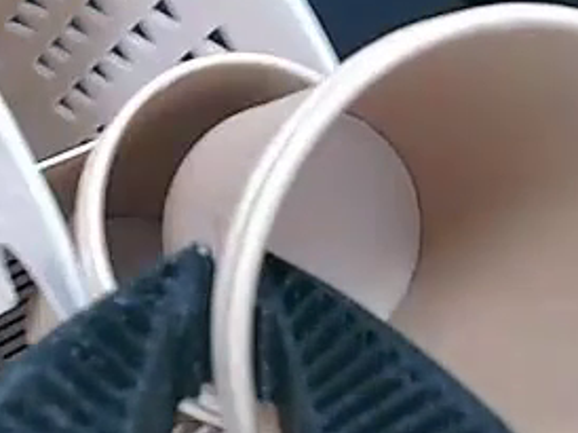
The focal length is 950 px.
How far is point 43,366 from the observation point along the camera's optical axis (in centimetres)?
10.5

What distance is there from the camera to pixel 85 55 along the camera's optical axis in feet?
1.000

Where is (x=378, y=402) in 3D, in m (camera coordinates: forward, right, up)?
(0.104, 0.010, -0.020)

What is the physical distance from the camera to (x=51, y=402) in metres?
0.101

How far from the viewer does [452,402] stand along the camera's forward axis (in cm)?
10.2

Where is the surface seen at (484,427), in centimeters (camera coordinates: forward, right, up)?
(9.9, 2.0, -2.2)

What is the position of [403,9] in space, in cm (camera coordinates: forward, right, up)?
(41.1, 5.1, 9.1)

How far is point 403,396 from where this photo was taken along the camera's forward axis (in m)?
0.104

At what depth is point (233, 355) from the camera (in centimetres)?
12.4

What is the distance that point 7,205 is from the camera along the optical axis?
198 mm

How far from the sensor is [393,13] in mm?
408

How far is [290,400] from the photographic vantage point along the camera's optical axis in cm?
11.0
